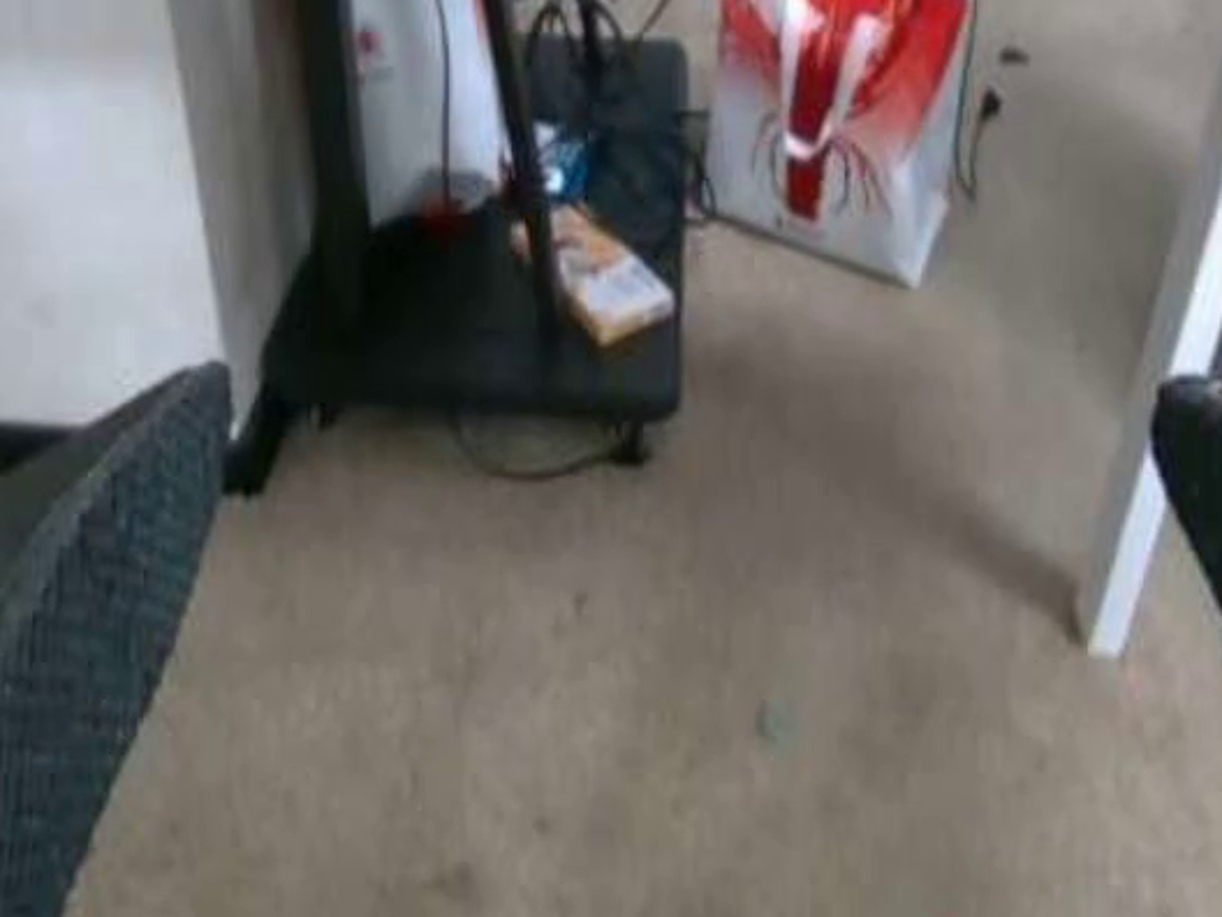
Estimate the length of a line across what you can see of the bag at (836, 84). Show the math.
Physical size ≈ 28.7 cm
Edges: (719, 71), (962, 99)
Apparent size = √((962 - 719)² + (99 - 71)²) = 245 px
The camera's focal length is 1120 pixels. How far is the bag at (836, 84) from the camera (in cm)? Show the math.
Depth = focal length × physical size / apparent size = 1120 × 28.7 / 245 = 131.2 cm
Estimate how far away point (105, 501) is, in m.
0.088
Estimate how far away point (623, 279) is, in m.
1.177
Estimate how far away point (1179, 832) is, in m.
0.847
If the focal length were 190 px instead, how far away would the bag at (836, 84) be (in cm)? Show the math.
Depth = focal length × physical size / apparent size = 190 × 28.7 / 245 = 22.3 cm
